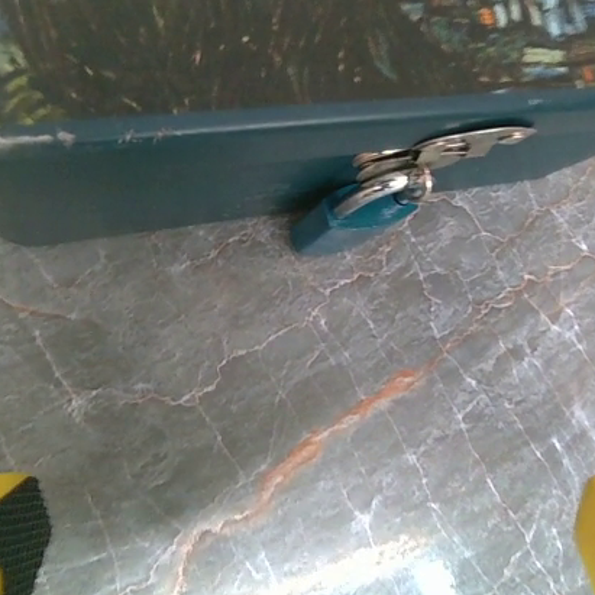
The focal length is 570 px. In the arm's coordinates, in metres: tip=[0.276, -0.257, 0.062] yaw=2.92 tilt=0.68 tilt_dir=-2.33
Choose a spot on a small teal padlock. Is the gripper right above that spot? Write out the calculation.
Small teal padlock: pixel (359, 210)
Going straight down, the gripper lands at: (233, 454)
Offset right in the image ≈ 0.021 m
Offset up in the image ≈ 0.056 m
Image right, in the arm's axes = (cos(yaw), sin(yaw)) = (cos(2.92), sin(2.92)) = (-0.976, 0.220)
Image up, in the arm's axes = (-sin(yaw), cos(yaw)) = (-0.220, -0.976)
Move = offset right × image right + offset up × image up = 0.021 × (-0.976, 0.220) + 0.056 × (-0.220, -0.976) = (-0.033, -0.050) m
New position = tip + move = (0.276, -0.257) + (-0.033, -0.050) = (0.243, -0.307) m
Distance to move = √((-0.033)² + (-0.050)²) = 0.060 m
Lined up (within 0.02 m)? 0.060 ≥ 0.02, so no
